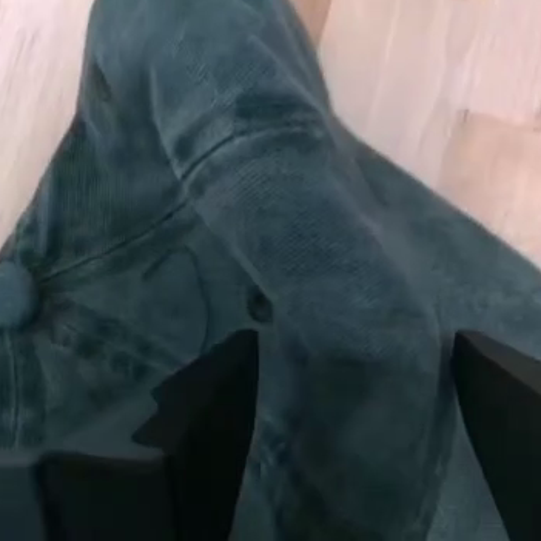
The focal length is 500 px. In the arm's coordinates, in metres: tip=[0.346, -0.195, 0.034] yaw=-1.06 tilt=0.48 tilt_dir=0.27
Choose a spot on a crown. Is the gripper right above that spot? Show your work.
Crown: at (341, 296)
Spot straight below the gripper: (359, 355)
Offset right in the image ≈ -0.006 m
Offset up in the image ≈ 0.011 m
Image right, in the arm's axes = (cos(yaw), sin(yaw)) = (cos(-1.06), sin(-1.06)) = (0.489, -0.872)
Image up, in the arm's axes = (-sin(yaw), cos(yaw)) = (0.872, 0.489)
Move = offset right × image right + offset up × image up = -0.006 × (0.489, -0.872) + 0.011 × (0.872, 0.489) = (0.007, 0.011) m
Target = tip + move = (0.346, -0.195) + (0.007, 0.011) = (0.353, -0.184) m
Distance to move = √(0.007² + 0.011²) = 0.013 m
Lined up (within 0.02 m)? 0.013 < 0.02, so yes
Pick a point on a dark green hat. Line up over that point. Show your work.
Dark green hat: at (281, 188)
Spot straight below the gripper: (359, 355)
Offset right in the image ≈ -0.018 m
Offset up in the image ≈ 0.032 m
Image right, in the arm's axes = (cos(yaw), sin(yaw)) = (cos(-1.06), sin(-1.06)) = (0.489, -0.872)
Image up, in the arm's axes = (-sin(yaw), cos(yaw)) = (0.872, 0.489)
Move = offset right × image right + offset up × image up = -0.018 × (0.489, -0.872) + 0.032 × (0.872, 0.489) = (0.019, 0.031) m
Target = tip + move = (0.346, -0.195) + (0.019, 0.031) = (0.365, -0.164) m
Distance to move = √(0.019² + 0.031²) = 0.036 m
Already lined up (within 0.02 m)? 0.036 ≥ 0.02, so no
